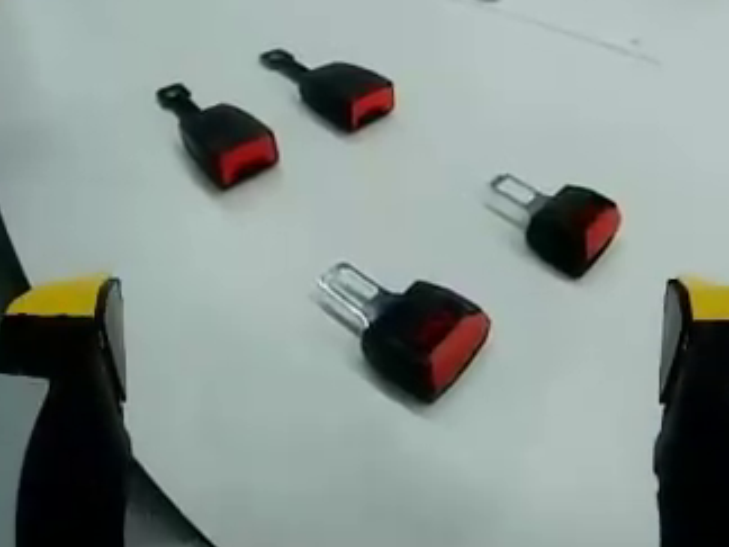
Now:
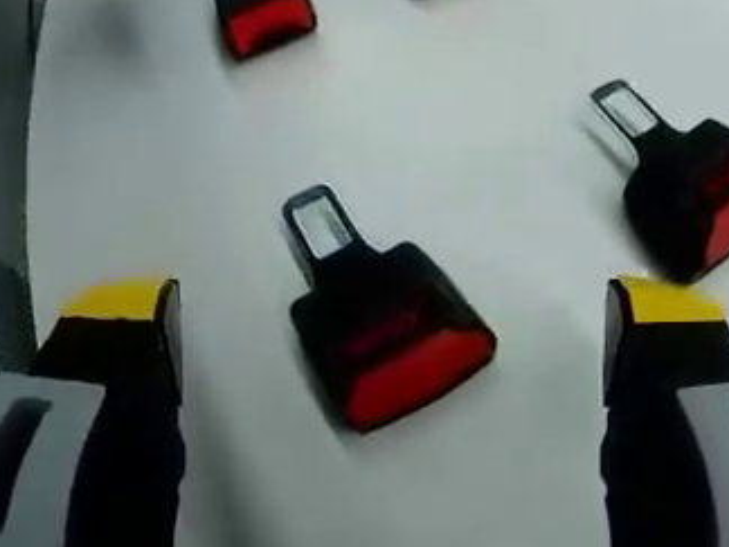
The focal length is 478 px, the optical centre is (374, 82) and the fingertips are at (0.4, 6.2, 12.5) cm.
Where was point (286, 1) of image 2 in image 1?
[257, 141]
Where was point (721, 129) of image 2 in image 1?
[576, 189]
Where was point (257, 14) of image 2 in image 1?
[236, 153]
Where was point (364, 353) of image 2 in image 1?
[425, 342]
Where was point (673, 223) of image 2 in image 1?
[562, 244]
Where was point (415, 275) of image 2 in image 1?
[436, 295]
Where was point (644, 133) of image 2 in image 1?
[530, 202]
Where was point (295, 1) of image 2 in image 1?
[264, 140]
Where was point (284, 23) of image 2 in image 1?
[256, 159]
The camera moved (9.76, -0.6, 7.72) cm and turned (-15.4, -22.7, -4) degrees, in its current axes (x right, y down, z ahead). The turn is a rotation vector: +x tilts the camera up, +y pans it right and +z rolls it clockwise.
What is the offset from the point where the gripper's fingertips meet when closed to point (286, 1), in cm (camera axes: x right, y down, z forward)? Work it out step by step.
In image 1: (257, 141)
Lens distortion: small
With the camera's turn undone = (257, 141) rotated by (15.4, 22.7, 4) degrees = (451, 9)
Parallax in x = 451 - 286 = 165 px
Pixels from centre = 451 - 374 = 77 px
Depth = (focal length * move right - pixels from centre * move ahead) / parallax = (478 * 9.76 - 77 * 7.72) / 165 = (4665.28 - 594.44) / 165 = 4070.84 / 165 = 24.7 cm
Right of the camera = (x - centre x) * depth / focal length = (286 - 374) * 24.7 / 478 = -4.5 cm
Down from the camera = (y - centre y) * depth / focal length = (1 - 82) * 24.7 / 478 = -4.2 cm
Offset = (right, down, depth) - fingertips = (-4.5, -4.2, 24.7) - (0.4, 6.2, 12.5) = (-4.9, -10.4, 12.2) cm
Between the fingers? no
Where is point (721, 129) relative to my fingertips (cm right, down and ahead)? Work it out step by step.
In image 1: (576, 189)
Lens distortion: too large to triangulate
Estimated depth ≈ 14.7 cm
Right of the camera ≈ 13.3 cm
Down from the camera ≈ 1.8 cm
Offset = (right, down, depth) - fingertips = (13.3, 1.8, 14.7) - (0.4, 6.2, 12.5) = (12.9, -4.4, 2.2) cm
Between the fingers? no
